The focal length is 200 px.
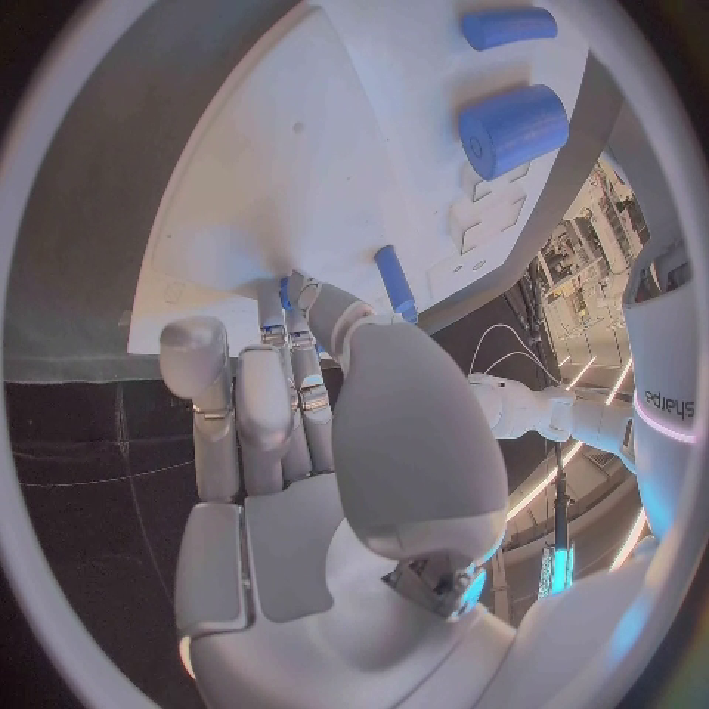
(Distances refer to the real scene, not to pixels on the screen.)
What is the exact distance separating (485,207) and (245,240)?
168 mm

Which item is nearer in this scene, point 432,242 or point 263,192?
point 263,192

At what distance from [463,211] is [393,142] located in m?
0.086

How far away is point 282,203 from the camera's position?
0.080m

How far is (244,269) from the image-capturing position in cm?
10.4

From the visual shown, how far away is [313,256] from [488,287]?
495mm

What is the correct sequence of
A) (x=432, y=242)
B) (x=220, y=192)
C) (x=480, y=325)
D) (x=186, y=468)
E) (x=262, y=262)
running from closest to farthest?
1. (x=220, y=192)
2. (x=262, y=262)
3. (x=432, y=242)
4. (x=186, y=468)
5. (x=480, y=325)

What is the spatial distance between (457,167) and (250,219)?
0.412ft

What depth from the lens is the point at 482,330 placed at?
2.178ft

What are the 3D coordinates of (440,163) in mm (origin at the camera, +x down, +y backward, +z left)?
(-92, -91, -56)

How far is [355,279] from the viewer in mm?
169

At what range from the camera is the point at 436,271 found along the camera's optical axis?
22.1 centimetres

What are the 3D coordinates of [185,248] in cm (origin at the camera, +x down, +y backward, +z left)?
(-4.0, -7.2, 7.8)

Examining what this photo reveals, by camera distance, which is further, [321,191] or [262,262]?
[262,262]

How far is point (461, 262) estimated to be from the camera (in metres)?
0.219

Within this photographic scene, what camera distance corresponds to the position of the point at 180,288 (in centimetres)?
10.6

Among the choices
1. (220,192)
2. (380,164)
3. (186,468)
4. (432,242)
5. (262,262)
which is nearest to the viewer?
(220,192)

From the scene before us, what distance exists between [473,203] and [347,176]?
10.0 centimetres

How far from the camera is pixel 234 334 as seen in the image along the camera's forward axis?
18.2 centimetres

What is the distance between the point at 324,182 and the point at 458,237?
12.7cm

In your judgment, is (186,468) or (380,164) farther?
(186,468)

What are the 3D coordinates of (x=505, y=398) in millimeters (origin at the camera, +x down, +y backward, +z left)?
(75, -337, -332)

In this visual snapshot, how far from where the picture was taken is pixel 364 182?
0.089 meters
